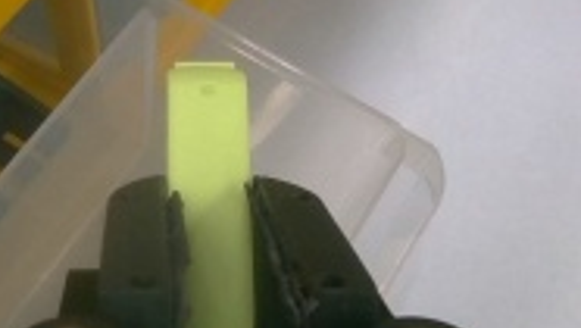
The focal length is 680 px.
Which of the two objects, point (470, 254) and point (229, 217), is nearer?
point (229, 217)

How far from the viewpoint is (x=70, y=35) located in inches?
7.63

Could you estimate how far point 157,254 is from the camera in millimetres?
75

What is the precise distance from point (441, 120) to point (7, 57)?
0.168 meters

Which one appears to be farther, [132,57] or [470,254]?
[470,254]

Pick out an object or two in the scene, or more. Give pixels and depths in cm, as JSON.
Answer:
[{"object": "small green clip", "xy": [210, 229], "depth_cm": 8.8}]

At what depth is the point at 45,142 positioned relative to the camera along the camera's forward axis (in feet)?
0.486

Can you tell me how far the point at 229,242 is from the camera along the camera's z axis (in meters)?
0.088

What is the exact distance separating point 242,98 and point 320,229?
0.021 metres

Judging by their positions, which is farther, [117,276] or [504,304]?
[504,304]

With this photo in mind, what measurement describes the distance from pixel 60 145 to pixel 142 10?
0.125 feet

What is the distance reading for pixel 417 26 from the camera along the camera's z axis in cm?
30.3

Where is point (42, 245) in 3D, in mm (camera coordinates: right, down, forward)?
(-74, 24, 193)

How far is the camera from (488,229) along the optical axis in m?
0.267

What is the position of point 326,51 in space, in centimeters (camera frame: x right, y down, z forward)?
(1.3, -4.6, 28.9)

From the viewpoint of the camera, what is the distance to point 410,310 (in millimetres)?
246

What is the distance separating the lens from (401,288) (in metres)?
0.249
